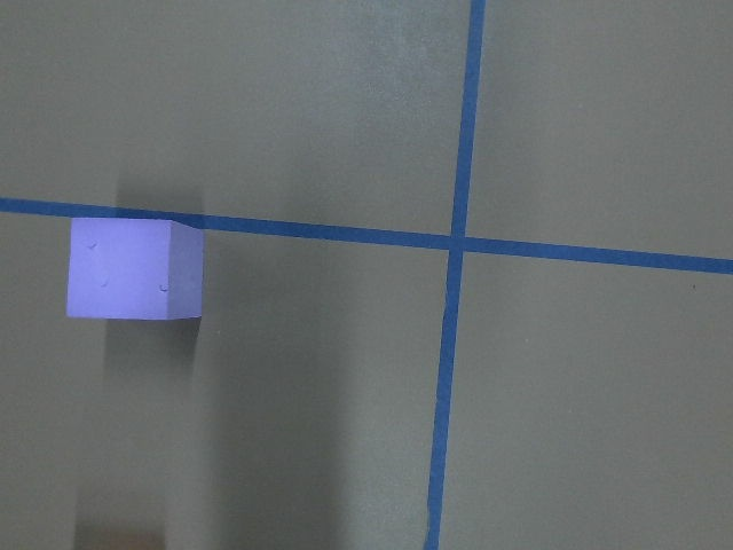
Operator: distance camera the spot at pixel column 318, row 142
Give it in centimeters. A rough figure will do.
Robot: approx. 38 cm
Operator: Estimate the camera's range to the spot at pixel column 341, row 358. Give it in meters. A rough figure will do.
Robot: approx. 0.37 m
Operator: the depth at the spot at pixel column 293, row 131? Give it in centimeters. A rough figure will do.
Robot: approx. 38 cm
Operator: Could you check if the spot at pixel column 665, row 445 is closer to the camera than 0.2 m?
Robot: no
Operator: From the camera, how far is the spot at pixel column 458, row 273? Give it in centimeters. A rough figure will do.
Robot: approx. 37 cm
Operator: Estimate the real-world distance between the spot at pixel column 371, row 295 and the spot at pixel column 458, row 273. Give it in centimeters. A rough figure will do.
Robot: approx. 6 cm
